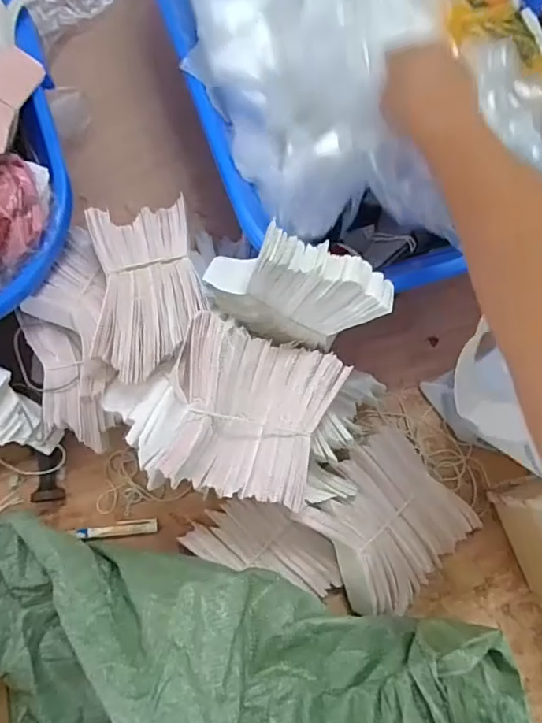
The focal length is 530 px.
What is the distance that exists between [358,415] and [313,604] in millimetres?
209

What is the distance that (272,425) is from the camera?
0.452 m

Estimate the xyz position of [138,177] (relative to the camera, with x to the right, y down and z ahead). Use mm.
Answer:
(-170, -236, 680)

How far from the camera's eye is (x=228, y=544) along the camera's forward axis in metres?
0.546

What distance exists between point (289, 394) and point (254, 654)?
9.63 inches

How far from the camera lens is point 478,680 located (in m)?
0.549

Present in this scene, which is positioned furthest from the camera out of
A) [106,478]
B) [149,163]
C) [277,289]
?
[149,163]

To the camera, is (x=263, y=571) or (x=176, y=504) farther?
(x=176, y=504)

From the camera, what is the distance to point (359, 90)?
0.463m

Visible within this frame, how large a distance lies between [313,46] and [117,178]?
1.024 ft

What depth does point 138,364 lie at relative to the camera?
1.480 ft

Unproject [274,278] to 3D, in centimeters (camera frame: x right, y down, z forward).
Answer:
(0.3, -6.5, 41.6)

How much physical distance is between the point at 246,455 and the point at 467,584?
1.041ft

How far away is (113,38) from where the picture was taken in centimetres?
70.8

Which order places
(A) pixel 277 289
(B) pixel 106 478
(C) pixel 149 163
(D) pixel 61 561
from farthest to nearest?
(C) pixel 149 163 > (B) pixel 106 478 > (D) pixel 61 561 > (A) pixel 277 289

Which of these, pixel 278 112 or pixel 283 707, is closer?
pixel 283 707

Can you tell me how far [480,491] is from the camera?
1.957 ft

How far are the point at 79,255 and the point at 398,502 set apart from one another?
399 mm

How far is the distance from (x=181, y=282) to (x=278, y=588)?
11.85 inches

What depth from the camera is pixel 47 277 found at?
1.599ft

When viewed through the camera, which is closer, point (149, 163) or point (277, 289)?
point (277, 289)

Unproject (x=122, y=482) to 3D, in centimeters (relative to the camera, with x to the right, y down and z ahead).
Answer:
(-16.4, 13.4, 58.5)

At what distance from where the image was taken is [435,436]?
2.008 feet
